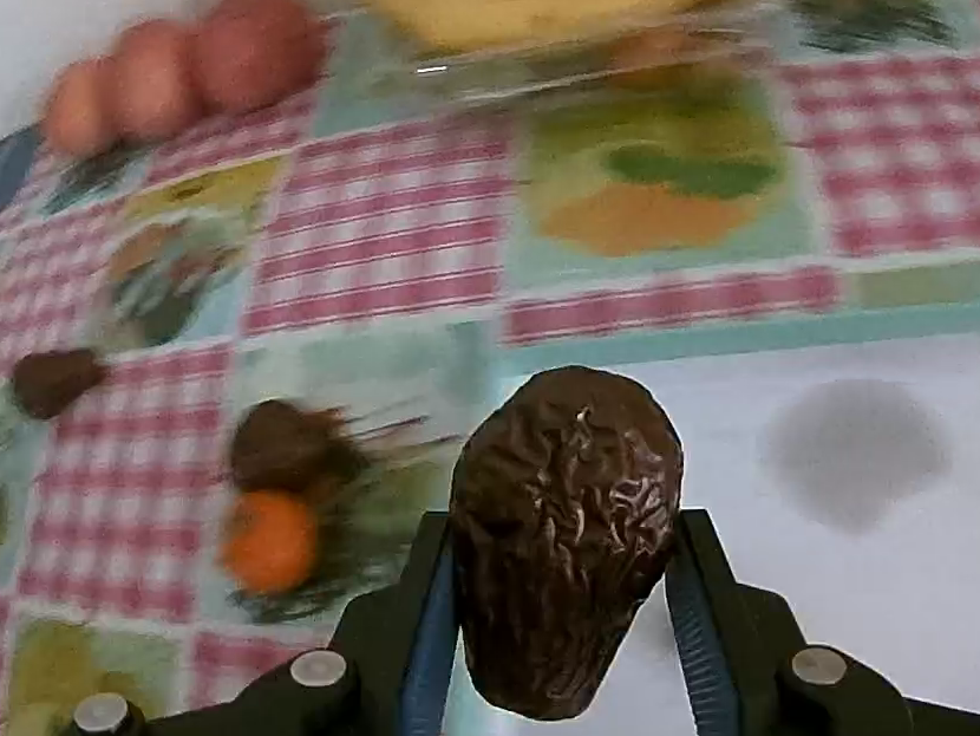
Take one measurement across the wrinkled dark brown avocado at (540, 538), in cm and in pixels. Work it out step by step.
Actual size ≈ 3.2 cm
Edge pixels: (449, 517), (662, 567)
Apparent size = √((662 - 449)² + (567 - 517)²) = 219 px
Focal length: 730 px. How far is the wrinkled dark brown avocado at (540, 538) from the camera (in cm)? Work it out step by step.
Depth = focal length · actual size / apparent size = 730 · 3.2 / 219 = 10.7 cm
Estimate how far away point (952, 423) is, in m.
0.209
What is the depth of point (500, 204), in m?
0.296
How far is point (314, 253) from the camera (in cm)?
30.9
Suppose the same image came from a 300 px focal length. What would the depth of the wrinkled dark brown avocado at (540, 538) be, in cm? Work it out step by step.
Depth = focal length · actual size / apparent size = 300 · 3.2 / 219 = 4.4 cm
